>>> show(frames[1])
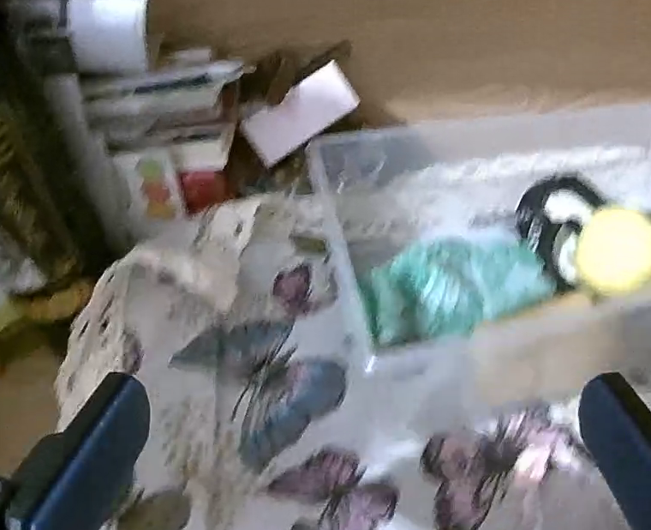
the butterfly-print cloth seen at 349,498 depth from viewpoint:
20.5 cm
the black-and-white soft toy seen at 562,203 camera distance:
29.0 cm
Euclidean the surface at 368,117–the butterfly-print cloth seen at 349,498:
30.1 cm
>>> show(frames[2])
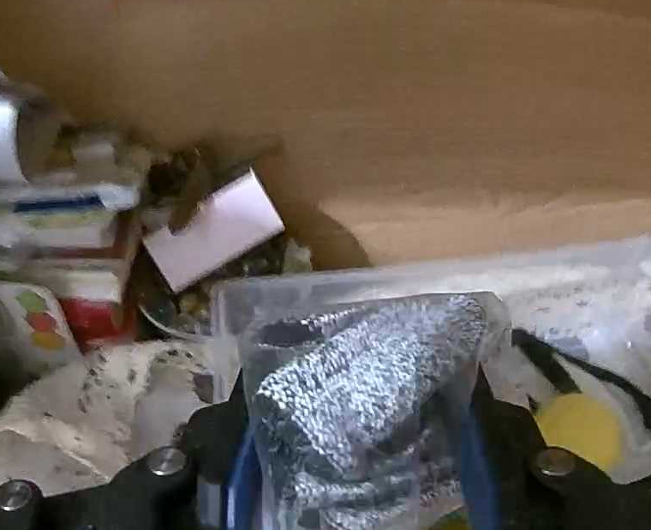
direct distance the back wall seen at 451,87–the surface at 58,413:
30.1 cm
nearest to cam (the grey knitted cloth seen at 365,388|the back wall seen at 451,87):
The grey knitted cloth
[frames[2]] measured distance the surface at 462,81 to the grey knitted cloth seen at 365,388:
28.3 cm
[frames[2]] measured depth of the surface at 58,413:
20.6 cm
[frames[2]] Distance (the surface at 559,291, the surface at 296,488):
28.6 cm
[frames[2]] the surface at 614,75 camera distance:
34.1 cm
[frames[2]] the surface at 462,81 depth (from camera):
32.8 cm
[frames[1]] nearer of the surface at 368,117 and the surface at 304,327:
The surface at 304,327
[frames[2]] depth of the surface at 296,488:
10.4 cm
